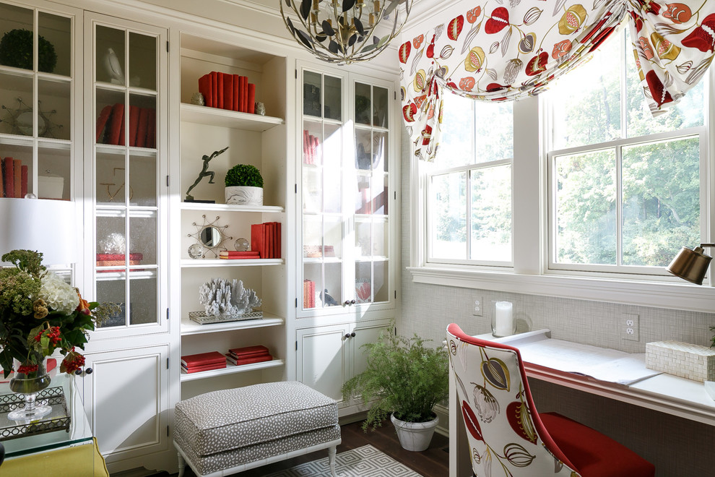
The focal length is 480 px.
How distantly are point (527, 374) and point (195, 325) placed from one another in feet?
6.09

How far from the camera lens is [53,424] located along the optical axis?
5.11 ft

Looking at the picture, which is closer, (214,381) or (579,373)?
(579,373)

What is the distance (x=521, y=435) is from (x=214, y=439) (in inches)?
56.0

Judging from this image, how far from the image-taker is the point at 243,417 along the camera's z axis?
2.35m

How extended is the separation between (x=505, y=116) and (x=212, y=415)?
2312 millimetres

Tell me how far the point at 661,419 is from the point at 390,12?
6.57 ft

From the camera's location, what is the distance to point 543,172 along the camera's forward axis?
2.61 metres

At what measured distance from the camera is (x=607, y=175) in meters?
2.38

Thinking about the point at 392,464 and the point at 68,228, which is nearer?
the point at 68,228

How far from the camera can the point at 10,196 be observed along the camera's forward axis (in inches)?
90.5

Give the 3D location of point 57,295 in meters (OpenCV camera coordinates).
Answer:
(-1.02, 0.20, 1.64)

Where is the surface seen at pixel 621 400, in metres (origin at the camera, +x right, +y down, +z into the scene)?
(0.94, 0.58, 1.72)

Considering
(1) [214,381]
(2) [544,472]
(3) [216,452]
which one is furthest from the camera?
(1) [214,381]

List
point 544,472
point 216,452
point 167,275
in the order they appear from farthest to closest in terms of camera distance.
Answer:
point 167,275
point 216,452
point 544,472

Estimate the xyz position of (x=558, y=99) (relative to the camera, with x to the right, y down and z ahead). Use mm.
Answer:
(1087, -751, 2600)

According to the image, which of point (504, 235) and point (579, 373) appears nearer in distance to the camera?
point (579, 373)

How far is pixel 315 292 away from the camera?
3.24 m

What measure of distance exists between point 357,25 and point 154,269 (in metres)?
1.99

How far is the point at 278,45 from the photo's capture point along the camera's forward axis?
308cm

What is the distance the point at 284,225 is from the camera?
3.11m

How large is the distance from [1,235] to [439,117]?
2.34 meters

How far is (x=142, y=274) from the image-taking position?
104 inches
